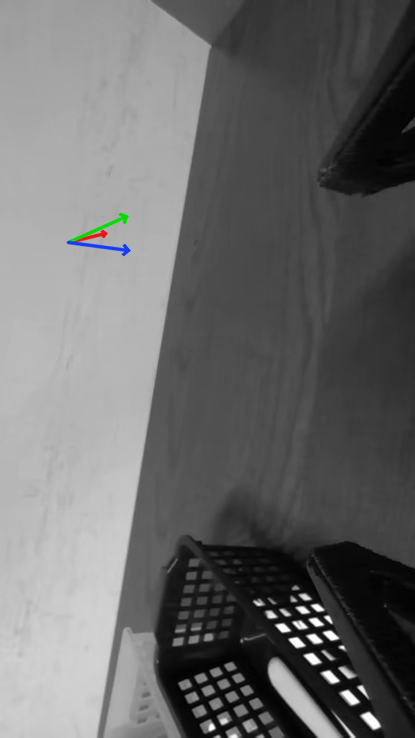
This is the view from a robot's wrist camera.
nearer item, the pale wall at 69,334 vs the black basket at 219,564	the black basket
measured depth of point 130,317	60 centimetres
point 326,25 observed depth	38 centimetres
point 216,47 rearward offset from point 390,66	56 centimetres
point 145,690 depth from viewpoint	37 centimetres
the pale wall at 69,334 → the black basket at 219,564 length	40 centimetres
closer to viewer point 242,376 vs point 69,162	point 242,376
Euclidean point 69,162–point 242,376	41 centimetres
